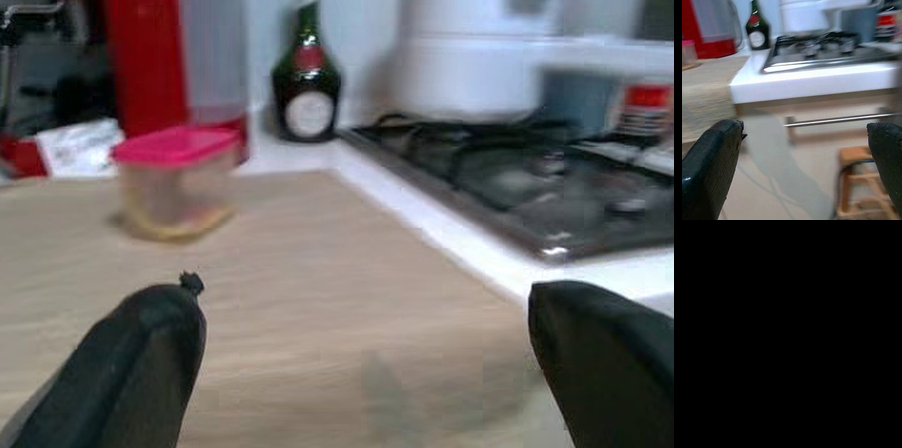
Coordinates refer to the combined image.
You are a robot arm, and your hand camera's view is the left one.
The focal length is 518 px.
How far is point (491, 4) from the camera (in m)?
0.551
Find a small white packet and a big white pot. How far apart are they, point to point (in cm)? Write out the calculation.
Small white packet: pixel (72, 143), depth: about 50.6 cm
Big white pot: pixel (493, 54), depth: about 57.1 cm
Gap in the image plane: about 45.1 cm
Depth gap = 57.1 - 50.6 = 6.5 cm
Distance = sqrt(gap in the image plane^2 + depth gap^2) = sqrt(45.1^2 + 6.5^2) = 45.6 cm
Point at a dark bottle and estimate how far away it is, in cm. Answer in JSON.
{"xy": [304, 63], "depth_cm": 65.5}
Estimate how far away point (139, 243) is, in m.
0.374
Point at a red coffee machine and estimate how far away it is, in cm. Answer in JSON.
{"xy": [116, 34], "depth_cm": 48.2}
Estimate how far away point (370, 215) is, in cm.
43.9
